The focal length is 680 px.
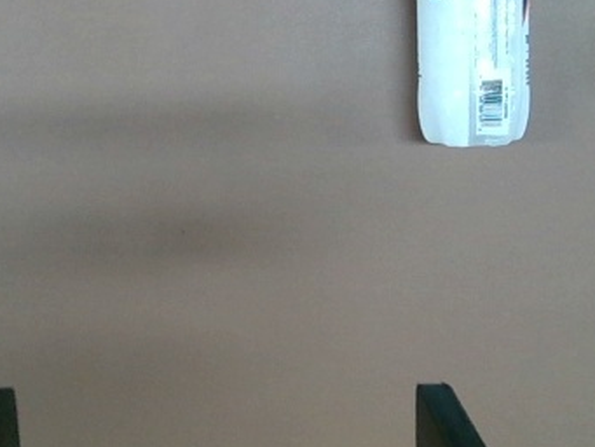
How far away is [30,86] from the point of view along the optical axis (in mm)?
521

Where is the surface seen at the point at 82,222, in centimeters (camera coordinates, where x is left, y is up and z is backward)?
(17.7, 0.1, -55.1)

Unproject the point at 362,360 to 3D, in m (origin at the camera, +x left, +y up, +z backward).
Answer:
(-0.052, -0.111, -0.575)

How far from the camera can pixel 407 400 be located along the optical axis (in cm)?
58.3

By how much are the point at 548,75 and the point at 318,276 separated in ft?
0.78

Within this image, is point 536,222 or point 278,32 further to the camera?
point 536,222

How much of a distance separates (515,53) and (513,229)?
0.515 ft

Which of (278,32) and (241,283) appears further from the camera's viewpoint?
(241,283)

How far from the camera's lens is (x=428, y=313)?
1.844 ft

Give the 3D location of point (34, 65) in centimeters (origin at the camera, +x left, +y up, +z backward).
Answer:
(21.0, 12.5, -51.7)

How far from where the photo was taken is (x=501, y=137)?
0.45 metres

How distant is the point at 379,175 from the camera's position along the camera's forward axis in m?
0.53

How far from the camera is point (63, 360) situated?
58.4cm

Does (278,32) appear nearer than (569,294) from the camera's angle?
Yes

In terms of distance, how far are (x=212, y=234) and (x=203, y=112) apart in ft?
0.33

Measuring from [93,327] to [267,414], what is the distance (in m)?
0.17

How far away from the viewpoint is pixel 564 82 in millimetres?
511

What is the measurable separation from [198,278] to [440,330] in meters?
0.20

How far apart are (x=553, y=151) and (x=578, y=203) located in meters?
0.05

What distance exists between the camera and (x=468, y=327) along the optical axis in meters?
0.56

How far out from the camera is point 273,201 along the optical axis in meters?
0.54
